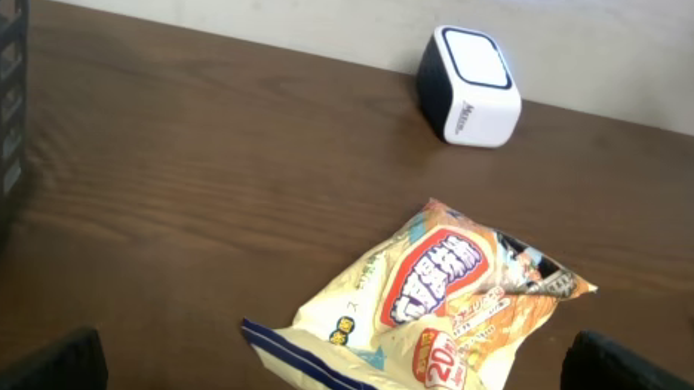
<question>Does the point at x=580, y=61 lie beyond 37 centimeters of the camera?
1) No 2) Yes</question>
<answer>2) Yes</answer>
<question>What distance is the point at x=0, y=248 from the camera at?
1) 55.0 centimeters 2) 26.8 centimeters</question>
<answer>2) 26.8 centimeters</answer>
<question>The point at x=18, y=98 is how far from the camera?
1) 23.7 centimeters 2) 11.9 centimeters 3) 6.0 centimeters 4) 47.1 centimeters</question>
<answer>1) 23.7 centimeters</answer>
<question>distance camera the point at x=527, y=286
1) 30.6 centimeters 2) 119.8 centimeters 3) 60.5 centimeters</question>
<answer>1) 30.6 centimeters</answer>
